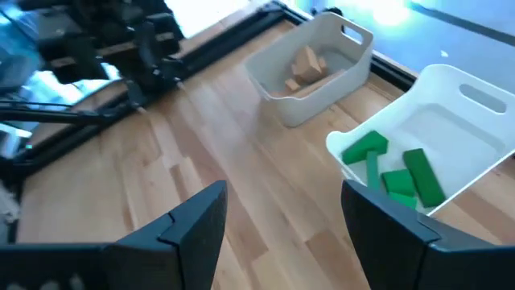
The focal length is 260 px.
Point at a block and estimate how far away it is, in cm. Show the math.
Location: (431, 196)
Edge pixels: (412, 150), (436, 205)
Size in the image = √((436 - 412)² + (205 - 150)²) = 60 px
True size ≈ 7.6 cm
Distance = focal length × true size / size in the image = 260 × 7.6 / 60 = 32.9 cm
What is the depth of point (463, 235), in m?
0.062
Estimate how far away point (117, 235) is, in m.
0.428
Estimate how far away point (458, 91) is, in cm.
34.0
